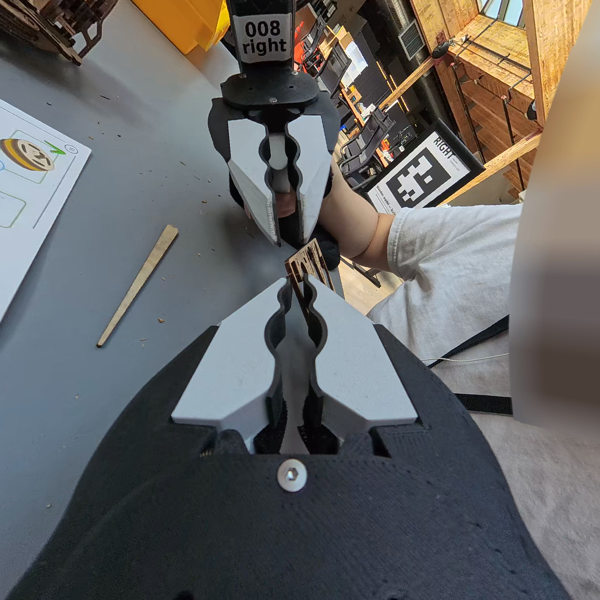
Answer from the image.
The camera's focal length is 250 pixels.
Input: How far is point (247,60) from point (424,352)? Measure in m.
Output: roughly 0.331 m
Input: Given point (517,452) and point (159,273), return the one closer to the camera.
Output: point (159,273)
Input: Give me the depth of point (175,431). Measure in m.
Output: roughly 0.062 m
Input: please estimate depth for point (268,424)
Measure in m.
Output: roughly 0.075 m
